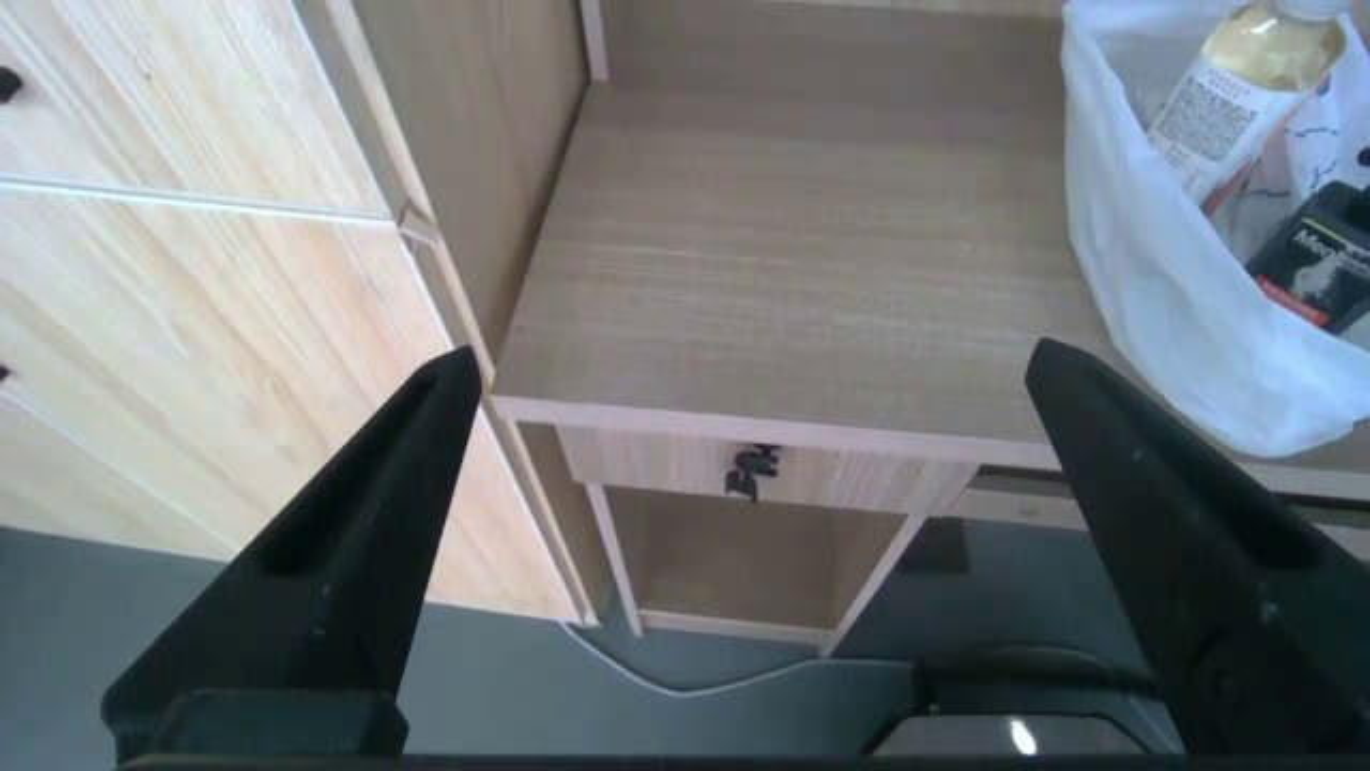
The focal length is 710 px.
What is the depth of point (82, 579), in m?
1.12
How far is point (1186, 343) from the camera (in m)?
0.38
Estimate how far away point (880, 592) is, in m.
1.07
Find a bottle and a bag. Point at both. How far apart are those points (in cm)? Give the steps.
Bottle: at (1276, 43), depth: about 39.5 cm
Bag: at (1264, 378), depth: about 35.3 cm
Gap in the image plane: about 19.3 cm
Depth gap = 39.5 - 35.3 = 4.2 cm
Straight-line distance = sqrt(gap in the image plane^2 + depth gap^2) = sqrt(19.3^2 + 4.2^2) = 19.8 cm
